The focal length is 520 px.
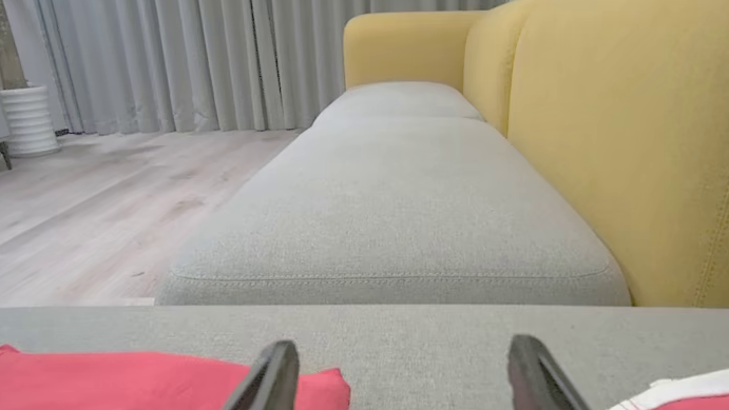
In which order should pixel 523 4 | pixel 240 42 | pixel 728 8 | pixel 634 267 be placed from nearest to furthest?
pixel 728 8 < pixel 634 267 < pixel 523 4 < pixel 240 42

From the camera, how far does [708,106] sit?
1.656ft

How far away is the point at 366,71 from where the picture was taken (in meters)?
2.829

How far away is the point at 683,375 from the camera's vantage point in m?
0.294

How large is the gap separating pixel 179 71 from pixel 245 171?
1473 millimetres

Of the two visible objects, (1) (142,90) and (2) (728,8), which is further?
(1) (142,90)

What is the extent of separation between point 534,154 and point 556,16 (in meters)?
0.274

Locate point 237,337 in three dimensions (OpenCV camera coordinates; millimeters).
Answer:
(-90, 94, 365)

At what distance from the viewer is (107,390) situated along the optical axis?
22.4 cm

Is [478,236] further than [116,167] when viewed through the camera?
No

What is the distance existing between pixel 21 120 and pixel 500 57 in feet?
8.675

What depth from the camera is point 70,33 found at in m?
3.693

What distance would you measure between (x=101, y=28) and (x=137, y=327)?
379.4cm

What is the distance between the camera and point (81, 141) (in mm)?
3521

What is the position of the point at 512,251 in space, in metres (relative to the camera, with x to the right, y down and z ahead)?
(0.168, 0.052, 0.587)

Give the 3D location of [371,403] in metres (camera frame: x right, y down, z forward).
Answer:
(0.004, 0.108, 0.272)

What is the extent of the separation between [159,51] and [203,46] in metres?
0.285

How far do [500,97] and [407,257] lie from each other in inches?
45.94

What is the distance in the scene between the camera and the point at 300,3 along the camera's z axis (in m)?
3.571

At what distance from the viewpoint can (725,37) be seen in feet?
1.632

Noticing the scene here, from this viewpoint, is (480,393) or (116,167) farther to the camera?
(116,167)

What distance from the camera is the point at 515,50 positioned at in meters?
1.560

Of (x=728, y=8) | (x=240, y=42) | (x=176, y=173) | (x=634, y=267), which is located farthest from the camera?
(x=240, y=42)
